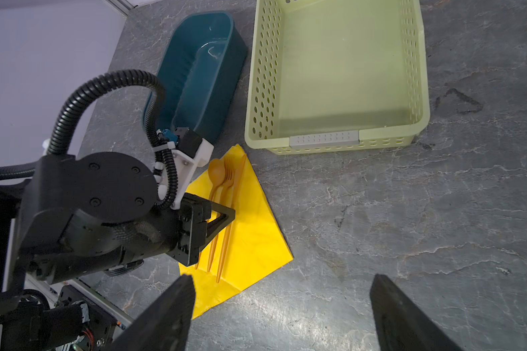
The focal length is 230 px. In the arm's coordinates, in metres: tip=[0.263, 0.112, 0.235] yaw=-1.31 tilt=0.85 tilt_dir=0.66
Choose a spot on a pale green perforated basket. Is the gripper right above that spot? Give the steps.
Pale green perforated basket: at (339, 78)
Where the gripper would land: (350, 250)
Offset right in the picture ≈ 0.006 m (measured parallel to the ground, though from here the point appears left of the landing spot)
Offset up in the picture ≈ 0.233 m
Picture right, in the arm's axes = (cos(yaw), sin(yaw)) = (cos(-1.31), sin(-1.31)) = (0.258, -0.966)
Picture up, in the arm's axes = (-sin(yaw), cos(yaw)) = (0.966, 0.258)
Move = offset right × picture right + offset up × picture up = 0.006 × (0.258, -0.966) + 0.233 × (0.966, 0.258) = (0.227, 0.054) m
New position = tip + move = (0.263, 0.112) + (0.227, 0.054) = (0.490, 0.166) m
Distance to move = √(0.227² + 0.054²) = 0.233 m
Lined up (within 0.02 m)? 0.233 ≥ 0.02, so no
